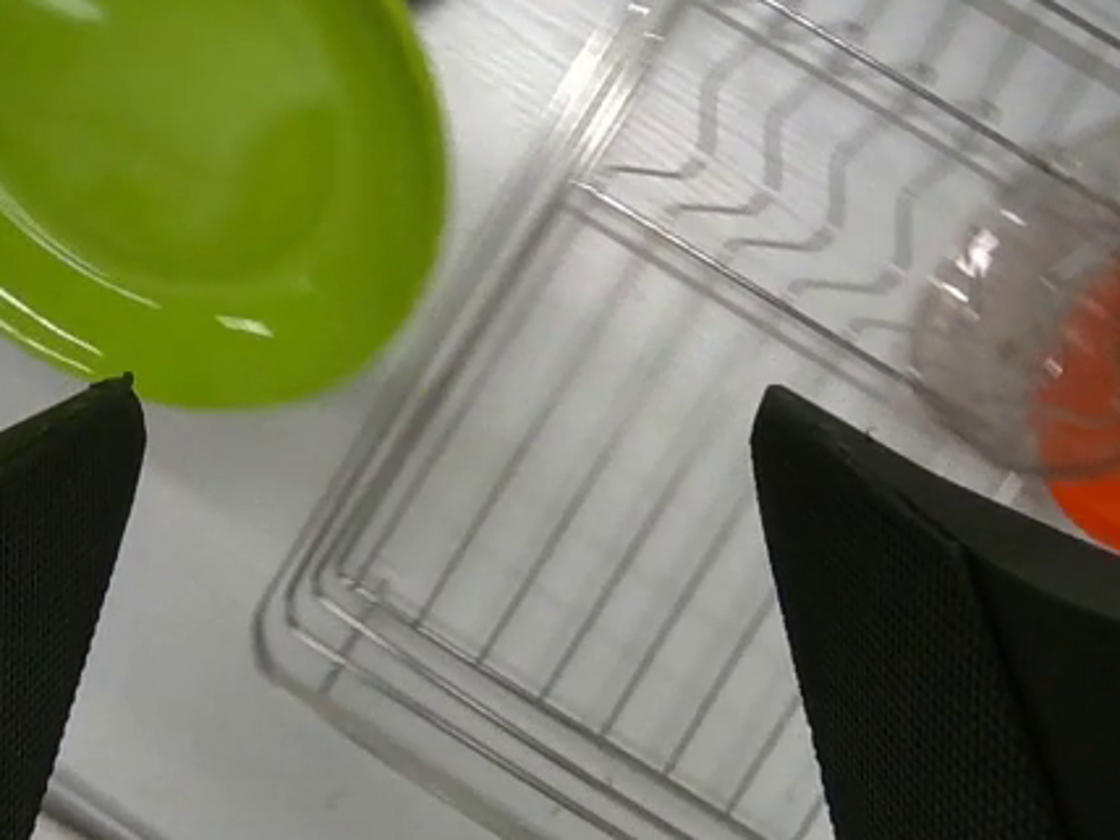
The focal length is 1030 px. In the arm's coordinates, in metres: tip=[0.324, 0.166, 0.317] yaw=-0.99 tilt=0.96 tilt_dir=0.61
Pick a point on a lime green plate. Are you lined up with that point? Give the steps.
Lime green plate: at (124, 87)
Going straight down, the gripper lands at: (496, 381)
Error right in the picture: about -0.083 m
Error up in the picture: about 0.070 m
Picture right, in the arm's axes = (cos(yaw), sin(yaw)) = (cos(-0.99), sin(-0.99)) = (0.549, -0.836)
Picture up, in the arm's axes = (-sin(yaw), cos(yaw)) = (0.836, 0.549)
Move = error right * picture right + error up * picture up = -0.083 * (0.549, -0.836) + 0.070 * (0.836, 0.549) = (0.013, 0.108) m
New position = tip + move = (0.324, 0.166) + (0.013, 0.108) = (0.337, 0.274) m
Length of the move = sqrt(0.013^2 + 0.108^2) = 0.109 m
Lined up (within 0.02 m)? 0.109 >= 0.02, so no
